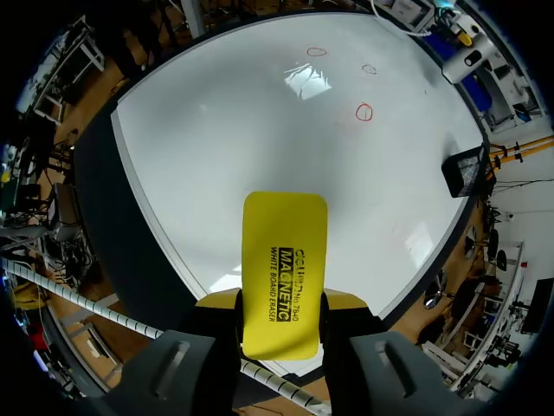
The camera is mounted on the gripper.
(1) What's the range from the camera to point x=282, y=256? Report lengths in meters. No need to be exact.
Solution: It's roughly 0.09 m from the lens.
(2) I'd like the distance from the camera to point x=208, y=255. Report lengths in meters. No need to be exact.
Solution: It's 0.20 m away.
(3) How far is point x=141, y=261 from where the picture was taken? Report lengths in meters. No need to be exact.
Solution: 0.20 m or so.
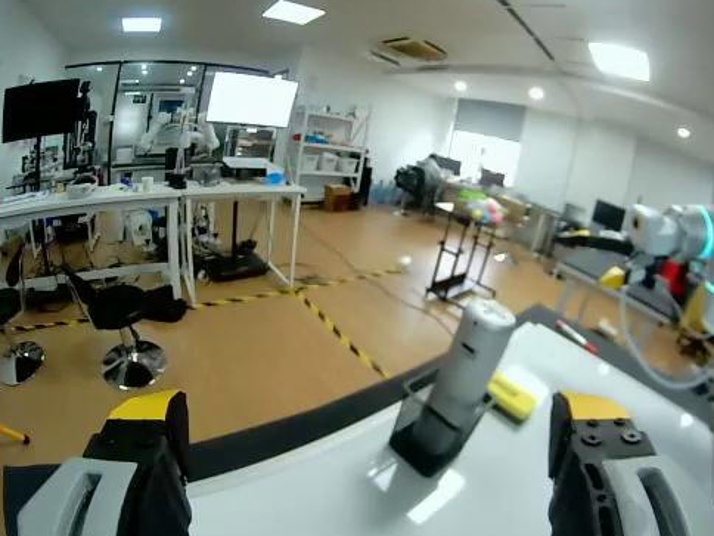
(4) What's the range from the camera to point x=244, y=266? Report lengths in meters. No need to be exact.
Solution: It's roughly 2.34 m from the lens.
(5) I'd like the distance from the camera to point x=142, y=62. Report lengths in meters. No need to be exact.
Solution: It's 3.56 m away.
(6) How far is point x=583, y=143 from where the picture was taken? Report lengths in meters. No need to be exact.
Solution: 3.64 m or so.
